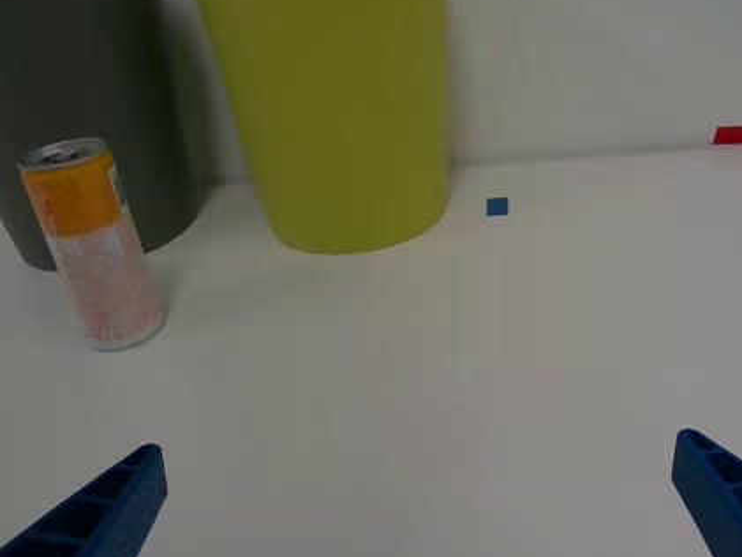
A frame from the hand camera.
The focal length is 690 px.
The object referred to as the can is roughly 14 centimetres long.
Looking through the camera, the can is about 42 centimetres away.
